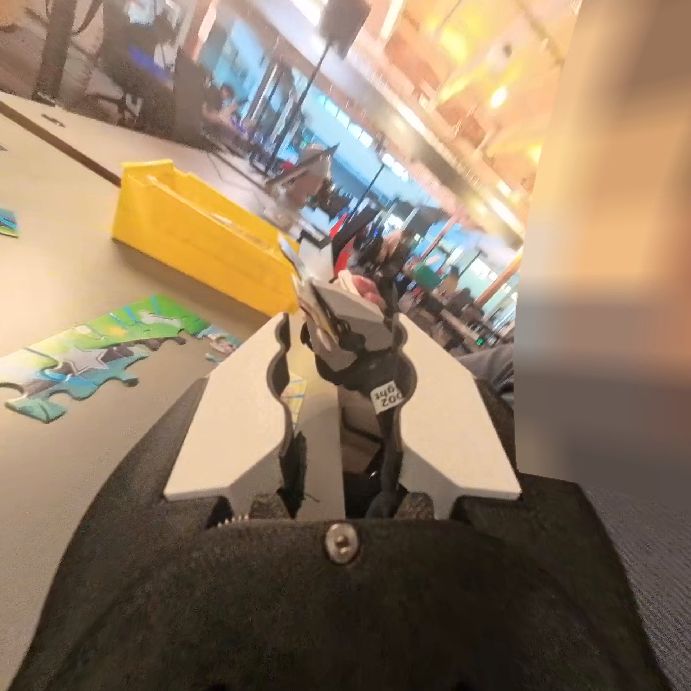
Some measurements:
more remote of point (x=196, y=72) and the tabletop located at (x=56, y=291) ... point (x=196, y=72)
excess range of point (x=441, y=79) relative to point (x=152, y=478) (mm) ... 4534
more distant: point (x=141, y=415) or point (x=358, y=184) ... point (x=358, y=184)
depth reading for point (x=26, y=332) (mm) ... 235
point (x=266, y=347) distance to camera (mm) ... 107
